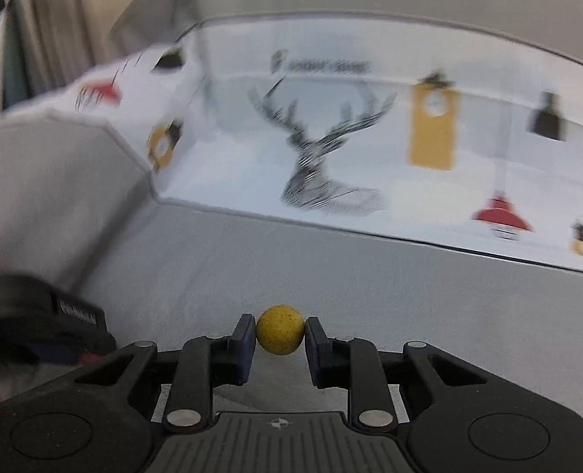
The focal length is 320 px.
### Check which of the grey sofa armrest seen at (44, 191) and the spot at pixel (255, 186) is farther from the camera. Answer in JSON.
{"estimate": "spot at pixel (255, 186)"}

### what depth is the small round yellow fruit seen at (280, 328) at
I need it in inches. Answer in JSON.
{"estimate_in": 5.2}

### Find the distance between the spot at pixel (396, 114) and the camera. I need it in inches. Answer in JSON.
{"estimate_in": 15.5}

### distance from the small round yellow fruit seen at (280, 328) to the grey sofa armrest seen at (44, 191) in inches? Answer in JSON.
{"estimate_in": 11.0}

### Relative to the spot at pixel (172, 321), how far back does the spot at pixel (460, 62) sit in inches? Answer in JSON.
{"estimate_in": 2.5}

